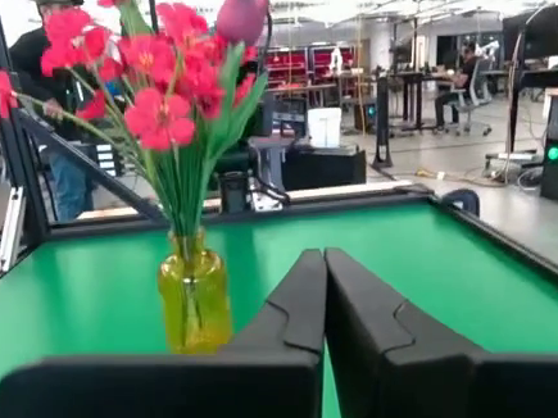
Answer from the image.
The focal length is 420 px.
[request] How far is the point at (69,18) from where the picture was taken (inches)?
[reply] It's about 11.3 inches away.
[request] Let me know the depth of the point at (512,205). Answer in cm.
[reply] Looks like 326.8 centimetres.
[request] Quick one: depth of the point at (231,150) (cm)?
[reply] Maybe 72.4 centimetres.
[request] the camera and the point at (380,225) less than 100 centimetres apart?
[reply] yep
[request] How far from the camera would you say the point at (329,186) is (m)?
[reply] 2.924 metres or so.
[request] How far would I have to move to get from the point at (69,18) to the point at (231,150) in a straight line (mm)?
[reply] Around 443 millimetres, point to point.
